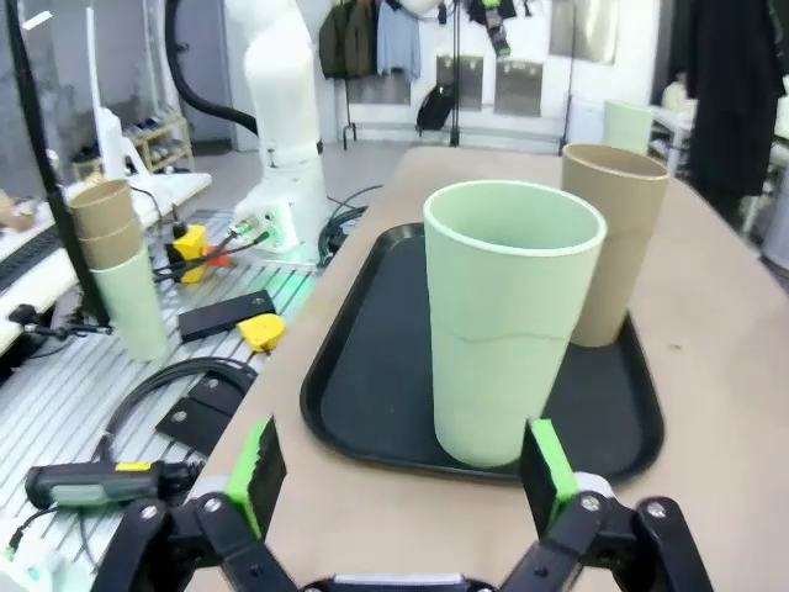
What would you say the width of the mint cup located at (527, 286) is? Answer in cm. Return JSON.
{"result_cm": 7.4}

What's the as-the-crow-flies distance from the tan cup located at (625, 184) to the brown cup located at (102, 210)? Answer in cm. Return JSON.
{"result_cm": 52.4}

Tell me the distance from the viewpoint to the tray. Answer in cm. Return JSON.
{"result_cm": 33.1}

